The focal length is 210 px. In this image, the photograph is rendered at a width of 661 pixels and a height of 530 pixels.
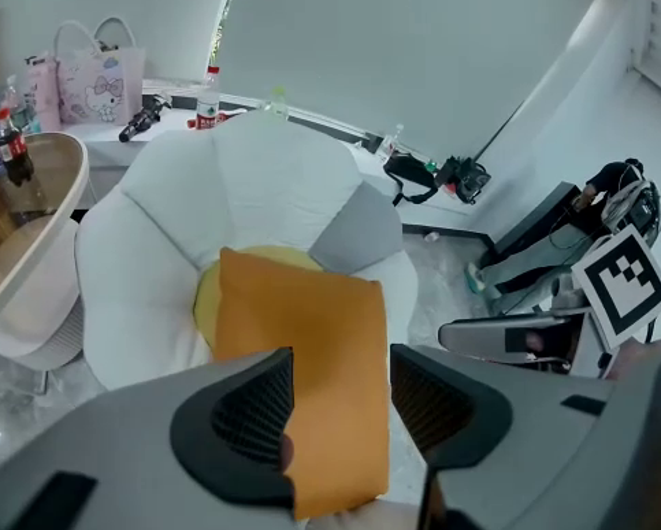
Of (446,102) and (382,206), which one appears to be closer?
(382,206)

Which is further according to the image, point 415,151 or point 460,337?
point 415,151

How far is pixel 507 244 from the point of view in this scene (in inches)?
57.81

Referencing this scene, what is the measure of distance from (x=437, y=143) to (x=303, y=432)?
1.429m

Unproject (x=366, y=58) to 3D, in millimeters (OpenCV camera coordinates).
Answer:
(127, -781, 560)

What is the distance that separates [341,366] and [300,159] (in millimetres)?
519

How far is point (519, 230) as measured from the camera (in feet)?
4.532

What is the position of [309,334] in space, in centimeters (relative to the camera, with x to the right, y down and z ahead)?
(-3.7, 12.7, 36.7)

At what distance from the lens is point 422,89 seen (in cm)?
72.0

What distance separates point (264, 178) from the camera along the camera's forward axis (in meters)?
0.507

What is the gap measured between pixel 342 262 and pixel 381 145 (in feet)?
2.062

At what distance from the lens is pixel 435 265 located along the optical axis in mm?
1353

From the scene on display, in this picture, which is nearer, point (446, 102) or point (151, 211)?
point (151, 211)

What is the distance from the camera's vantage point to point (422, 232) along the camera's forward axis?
1.481 metres

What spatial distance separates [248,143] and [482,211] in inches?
76.58

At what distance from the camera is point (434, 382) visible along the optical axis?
0.204ft

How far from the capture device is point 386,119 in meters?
0.829

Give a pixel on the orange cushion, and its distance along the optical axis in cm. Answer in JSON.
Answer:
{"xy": [309, 354], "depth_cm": 34.8}
